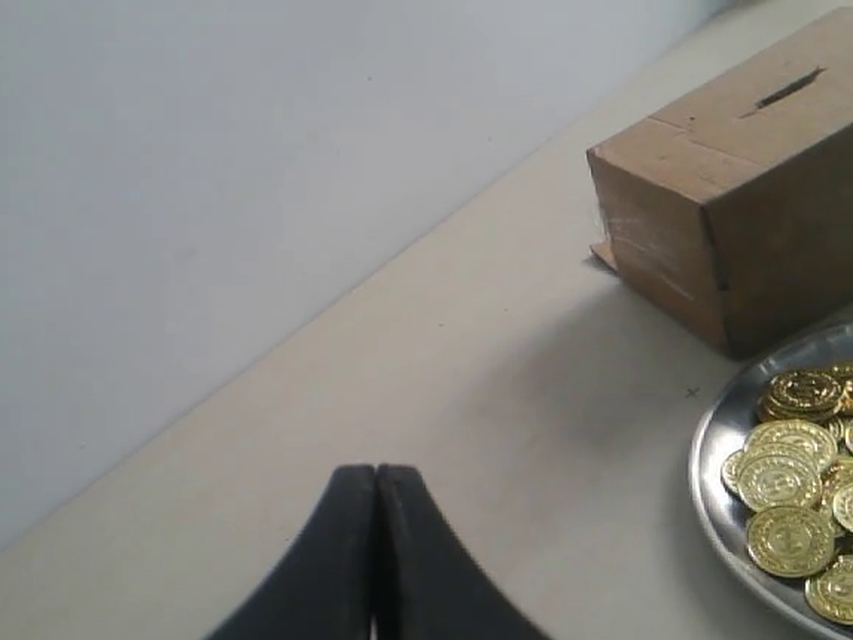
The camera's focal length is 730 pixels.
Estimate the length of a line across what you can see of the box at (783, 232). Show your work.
Real span ≈ 16.5 cm
Edge pixels: (701, 88), (829, 313)
Apparent span = sqrt((829 - 701)^2 + (313 - 88)^2) = 259 px
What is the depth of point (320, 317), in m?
0.727
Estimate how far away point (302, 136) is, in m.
0.665
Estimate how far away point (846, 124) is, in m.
0.372
